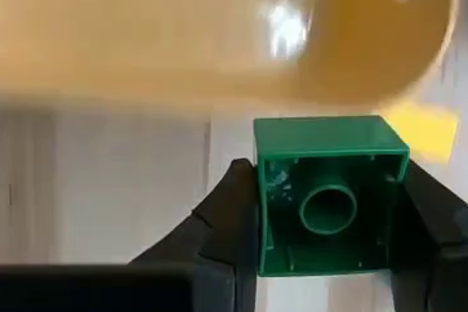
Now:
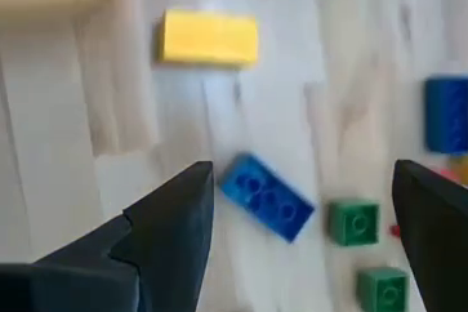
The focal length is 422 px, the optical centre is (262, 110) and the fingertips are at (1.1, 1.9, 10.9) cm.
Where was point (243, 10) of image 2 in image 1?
[441, 100]
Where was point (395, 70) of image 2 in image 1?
out of view
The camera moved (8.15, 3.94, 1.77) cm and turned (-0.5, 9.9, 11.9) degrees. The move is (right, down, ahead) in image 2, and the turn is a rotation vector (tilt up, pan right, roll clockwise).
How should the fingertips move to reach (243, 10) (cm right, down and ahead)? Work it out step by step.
Match in image 1: (441, 100)
Lens distortion: small
Without the rotation = (441, 100) rotated by (0.5, -9.9, -11.9) degrees = (355, 70)
Shift in x = 355 - 243 = 112 px
Pixels from centre = 355 - 262 = 93 px
Depth = (focal length * move right - pixels from centre * move ahead) / shift = (422 * 8.15 - 93 * 1.77) / 112 = (3439.3 - 164.61) / 112 = 3274.69 / 112 = 29.2 cm
Right of the camera = (x - centre x) * depth / focal length = (243 - 262) * 29.2 / 422 = -1.3 cm
Down from the camera = (y - centre y) * depth / focal length = (10 - 110) * 29.2 / 422 = -6.9 cm
Offset = (right, down, depth) - fingertips = (-1.3, -6.9, 29.2) - (1.1, 1.9, 10.9) = (-2.4, -8.8, 18.3) cm
Between the fingers? no
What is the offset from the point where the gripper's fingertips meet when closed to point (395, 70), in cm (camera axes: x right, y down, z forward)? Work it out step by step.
Match in image 1: out of view, so can't triangulate
Depth ≈ 34.5 cm
Right of the camera = (x - centre x) * depth / focal length = (395 - 262) * 34.5 / 422 = 10.9 cm
Down from the camera = (y - centre y) * depth / focal length = (70 - 110) * 34.5 / 422 = -3.3 cm
Offset = (right, down, depth) - fingertips = (10.9, -3.3, 34.5) - (1.1, 1.9, 10.9) = (9.8, -5.2, 23.6) cm
Between the fingers? no
